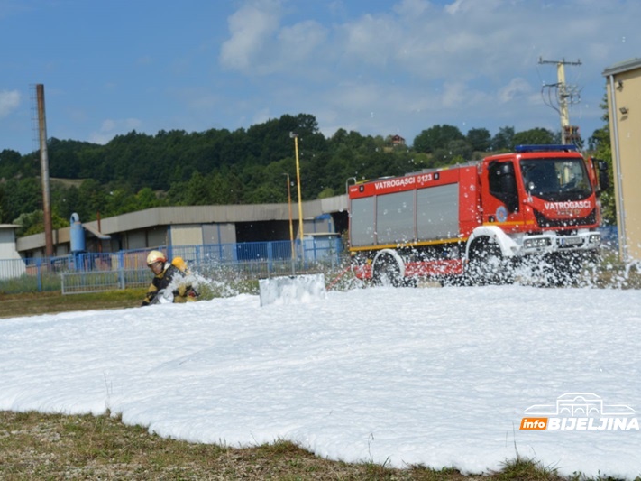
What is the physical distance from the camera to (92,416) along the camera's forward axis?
6.45 meters

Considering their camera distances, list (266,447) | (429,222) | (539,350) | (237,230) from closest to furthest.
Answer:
1. (266,447)
2. (539,350)
3. (429,222)
4. (237,230)

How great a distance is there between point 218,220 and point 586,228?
149ft

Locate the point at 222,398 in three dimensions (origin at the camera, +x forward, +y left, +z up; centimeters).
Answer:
(621, 68, -109)

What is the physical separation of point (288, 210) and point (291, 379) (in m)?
61.1

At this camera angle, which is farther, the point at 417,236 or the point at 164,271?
the point at 417,236

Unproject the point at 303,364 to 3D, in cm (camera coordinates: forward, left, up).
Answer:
(751, 14, -103)

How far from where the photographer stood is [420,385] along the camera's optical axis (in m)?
6.15

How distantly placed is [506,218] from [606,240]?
3202 mm

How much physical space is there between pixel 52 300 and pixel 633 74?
22115 millimetres

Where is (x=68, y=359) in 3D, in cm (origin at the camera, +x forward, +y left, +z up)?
(863, 242, -114)

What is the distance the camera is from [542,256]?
18.6 metres

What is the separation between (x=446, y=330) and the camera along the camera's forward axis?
28.2 ft

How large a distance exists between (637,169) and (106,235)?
45466 mm

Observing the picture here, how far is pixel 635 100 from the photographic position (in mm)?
31903

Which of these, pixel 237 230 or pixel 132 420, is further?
pixel 237 230

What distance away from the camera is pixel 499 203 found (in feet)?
62.8

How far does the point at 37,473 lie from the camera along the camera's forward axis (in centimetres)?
483

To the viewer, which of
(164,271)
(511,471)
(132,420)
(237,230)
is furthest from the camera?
(237,230)

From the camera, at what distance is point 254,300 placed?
12234mm

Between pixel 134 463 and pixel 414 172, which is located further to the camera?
pixel 414 172

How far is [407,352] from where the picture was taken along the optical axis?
7632mm

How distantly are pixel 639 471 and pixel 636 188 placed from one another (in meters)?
29.8
